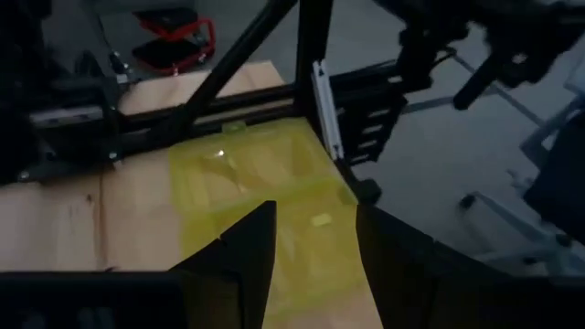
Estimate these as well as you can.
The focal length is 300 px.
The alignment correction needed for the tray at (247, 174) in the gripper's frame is 80 millimeters left and 100 millimeters down.
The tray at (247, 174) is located 328 millimeters from the end effector's fingertips.
